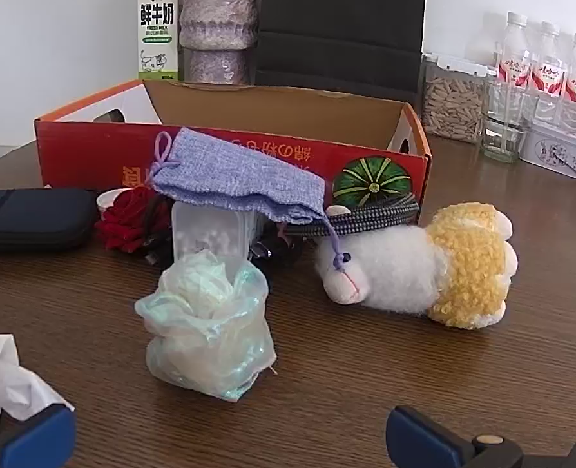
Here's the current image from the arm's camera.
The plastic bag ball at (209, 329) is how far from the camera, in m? Depth: 0.179 m.
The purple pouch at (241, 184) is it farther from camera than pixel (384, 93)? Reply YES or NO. NO
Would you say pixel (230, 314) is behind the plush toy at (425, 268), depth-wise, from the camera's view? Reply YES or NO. NO
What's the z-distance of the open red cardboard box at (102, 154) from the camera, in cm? It's 37.5 cm away.
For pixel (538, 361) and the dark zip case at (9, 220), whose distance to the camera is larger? That's the dark zip case at (9, 220).
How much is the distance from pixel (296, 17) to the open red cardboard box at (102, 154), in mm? About 457 mm, straight-line.
